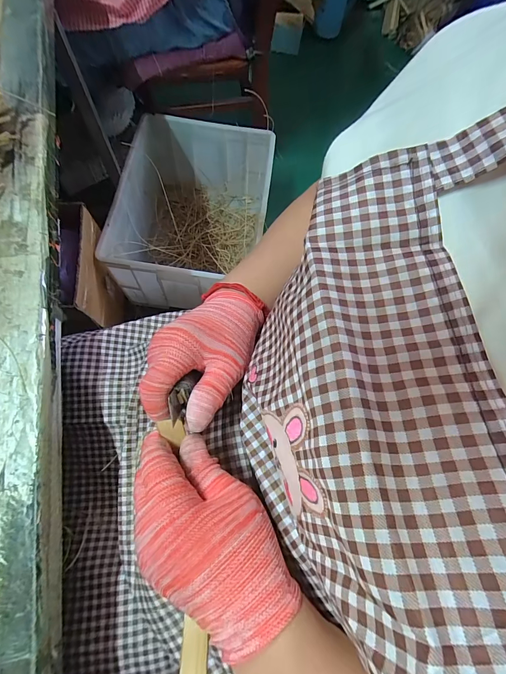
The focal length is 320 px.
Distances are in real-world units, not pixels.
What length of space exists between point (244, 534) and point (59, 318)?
1.047ft

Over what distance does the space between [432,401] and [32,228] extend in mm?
431

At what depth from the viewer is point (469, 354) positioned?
14.2cm

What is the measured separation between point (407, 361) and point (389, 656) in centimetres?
10.6

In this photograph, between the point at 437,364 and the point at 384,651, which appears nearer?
the point at 384,651

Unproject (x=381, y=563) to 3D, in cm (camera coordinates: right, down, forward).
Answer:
(4.4, 7.7, 11.0)

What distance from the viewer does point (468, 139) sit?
169 mm

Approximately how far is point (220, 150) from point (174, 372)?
89.7 centimetres

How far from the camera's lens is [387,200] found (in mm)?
179

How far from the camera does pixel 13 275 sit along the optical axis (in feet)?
1.154

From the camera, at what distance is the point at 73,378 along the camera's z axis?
1.294 ft

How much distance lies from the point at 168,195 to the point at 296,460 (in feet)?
3.442

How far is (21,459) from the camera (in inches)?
11.67

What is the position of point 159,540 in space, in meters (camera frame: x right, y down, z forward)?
(-0.052, 0.113, 0.179)

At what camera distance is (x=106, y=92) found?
0.952 metres

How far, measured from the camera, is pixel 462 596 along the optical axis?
0.103m

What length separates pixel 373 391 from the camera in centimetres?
14.4

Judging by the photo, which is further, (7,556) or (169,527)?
(7,556)

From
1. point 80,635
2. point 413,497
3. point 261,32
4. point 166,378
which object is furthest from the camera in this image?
point 261,32

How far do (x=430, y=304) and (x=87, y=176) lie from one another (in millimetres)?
1165

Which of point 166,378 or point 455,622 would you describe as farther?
point 166,378

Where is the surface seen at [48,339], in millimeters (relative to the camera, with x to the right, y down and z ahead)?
(-215, 3, 338)

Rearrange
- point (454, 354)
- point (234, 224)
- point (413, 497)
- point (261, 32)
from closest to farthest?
point (413, 497) < point (454, 354) < point (261, 32) < point (234, 224)
